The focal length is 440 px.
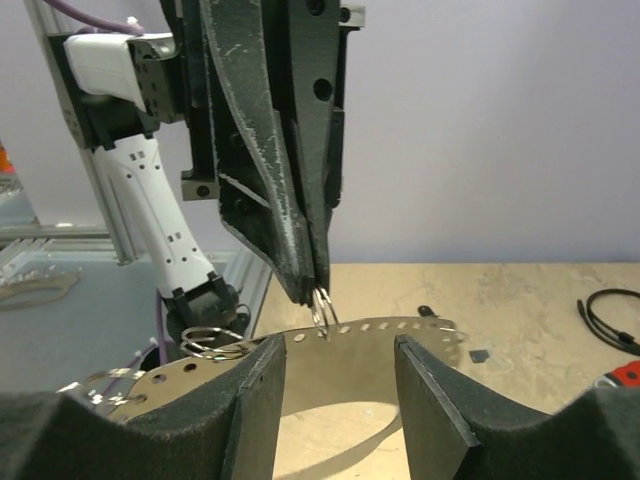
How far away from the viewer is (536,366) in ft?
1.956

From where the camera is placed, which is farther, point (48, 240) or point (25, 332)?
point (48, 240)

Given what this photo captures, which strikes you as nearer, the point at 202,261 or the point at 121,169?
the point at 121,169

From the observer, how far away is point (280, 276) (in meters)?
0.161

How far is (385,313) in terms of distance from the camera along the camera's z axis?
28.21 inches

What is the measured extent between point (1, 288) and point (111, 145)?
1.742 feet

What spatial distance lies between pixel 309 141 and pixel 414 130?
23.69 inches

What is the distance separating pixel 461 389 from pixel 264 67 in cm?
13.6

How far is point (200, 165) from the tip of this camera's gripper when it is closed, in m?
0.111

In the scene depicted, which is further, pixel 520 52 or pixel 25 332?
pixel 25 332

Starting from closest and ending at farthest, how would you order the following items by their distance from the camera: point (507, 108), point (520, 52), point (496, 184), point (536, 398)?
point (536, 398)
point (520, 52)
point (507, 108)
point (496, 184)

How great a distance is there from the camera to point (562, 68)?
2.140ft

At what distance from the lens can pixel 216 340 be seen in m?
0.587

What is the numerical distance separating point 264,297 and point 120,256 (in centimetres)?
32.6

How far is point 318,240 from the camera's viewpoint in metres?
0.152

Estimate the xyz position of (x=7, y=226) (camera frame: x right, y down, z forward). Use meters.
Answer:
(-0.804, -0.034, 1.159)

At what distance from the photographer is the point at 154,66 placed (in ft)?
0.958

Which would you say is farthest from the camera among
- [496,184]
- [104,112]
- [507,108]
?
[496,184]

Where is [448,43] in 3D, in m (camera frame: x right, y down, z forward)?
(0.196, -0.299, 0.650)

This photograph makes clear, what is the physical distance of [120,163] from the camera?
1.679 ft

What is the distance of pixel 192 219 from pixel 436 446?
84.2 cm

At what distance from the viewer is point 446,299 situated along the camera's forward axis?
0.734 meters

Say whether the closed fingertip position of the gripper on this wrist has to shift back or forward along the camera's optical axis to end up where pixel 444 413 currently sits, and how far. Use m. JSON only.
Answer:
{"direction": "back", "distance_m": 0.076}

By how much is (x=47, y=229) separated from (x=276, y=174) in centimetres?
114.8

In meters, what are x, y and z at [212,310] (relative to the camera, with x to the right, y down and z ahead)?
(-0.136, 0.090, 0.561)

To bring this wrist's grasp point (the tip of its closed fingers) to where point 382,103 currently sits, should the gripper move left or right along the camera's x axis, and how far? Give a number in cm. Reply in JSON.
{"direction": "right", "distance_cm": 9.5}

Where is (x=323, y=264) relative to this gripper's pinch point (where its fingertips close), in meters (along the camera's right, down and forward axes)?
(-0.006, -0.020, 0.003)
